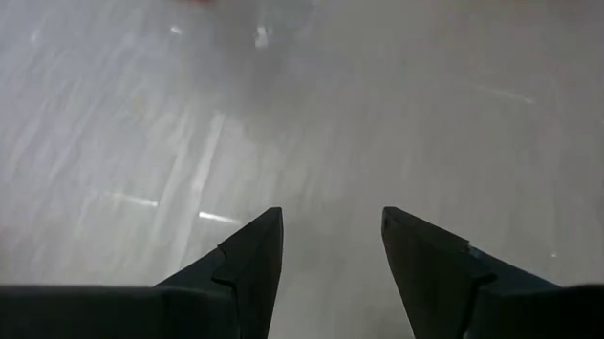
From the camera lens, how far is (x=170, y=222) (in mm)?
211

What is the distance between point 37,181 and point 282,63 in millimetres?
188

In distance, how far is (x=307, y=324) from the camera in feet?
0.694

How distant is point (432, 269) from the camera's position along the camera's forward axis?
0.235 feet

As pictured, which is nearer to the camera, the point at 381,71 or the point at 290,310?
the point at 290,310

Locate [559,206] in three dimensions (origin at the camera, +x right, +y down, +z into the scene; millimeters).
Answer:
(213, 31, 252)

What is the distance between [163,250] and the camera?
0.208m

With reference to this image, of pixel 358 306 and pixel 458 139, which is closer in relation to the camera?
pixel 358 306

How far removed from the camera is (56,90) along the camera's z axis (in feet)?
0.711

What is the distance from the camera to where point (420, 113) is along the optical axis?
0.821 feet

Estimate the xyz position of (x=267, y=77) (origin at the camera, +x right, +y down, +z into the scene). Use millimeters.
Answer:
(-27, -71, 239)

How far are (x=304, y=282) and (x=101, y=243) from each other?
13.8cm

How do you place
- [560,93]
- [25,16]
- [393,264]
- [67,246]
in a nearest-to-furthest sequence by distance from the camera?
[393,264], [67,246], [25,16], [560,93]

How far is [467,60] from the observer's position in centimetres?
26.5

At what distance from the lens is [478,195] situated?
24.4cm

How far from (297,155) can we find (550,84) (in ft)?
0.776

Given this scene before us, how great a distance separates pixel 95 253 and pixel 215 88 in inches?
5.49

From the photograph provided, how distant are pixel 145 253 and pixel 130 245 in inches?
0.44

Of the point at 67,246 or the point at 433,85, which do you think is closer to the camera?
the point at 67,246

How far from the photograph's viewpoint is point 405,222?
9.0 centimetres

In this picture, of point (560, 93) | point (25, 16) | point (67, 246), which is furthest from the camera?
point (560, 93)

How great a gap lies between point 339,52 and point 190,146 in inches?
5.43

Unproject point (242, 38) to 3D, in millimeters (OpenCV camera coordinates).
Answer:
(-47, -102, 242)
